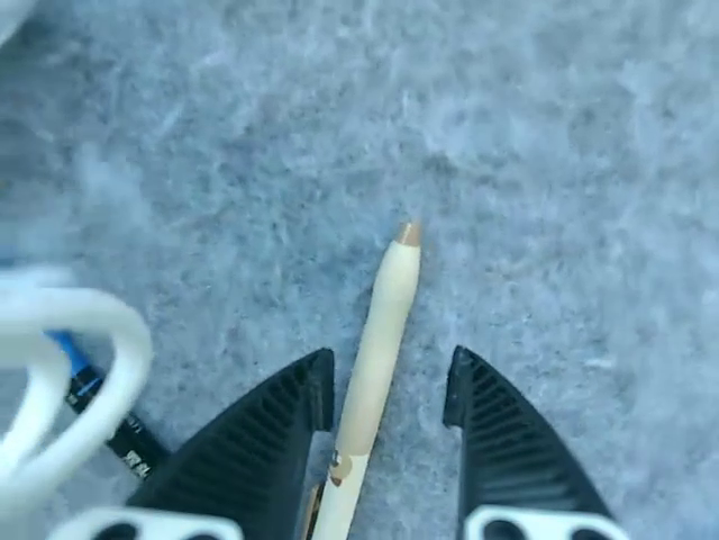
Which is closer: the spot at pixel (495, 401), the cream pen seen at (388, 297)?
The spot at pixel (495, 401)
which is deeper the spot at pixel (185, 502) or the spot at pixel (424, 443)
The spot at pixel (424, 443)
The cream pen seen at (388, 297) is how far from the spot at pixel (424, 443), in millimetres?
~49 millimeters
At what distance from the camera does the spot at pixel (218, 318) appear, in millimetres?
~146 millimeters
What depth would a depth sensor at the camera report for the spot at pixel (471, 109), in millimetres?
~123 millimeters
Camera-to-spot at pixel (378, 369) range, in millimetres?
~137 millimeters
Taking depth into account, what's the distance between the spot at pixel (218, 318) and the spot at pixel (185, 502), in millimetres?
~71 millimeters
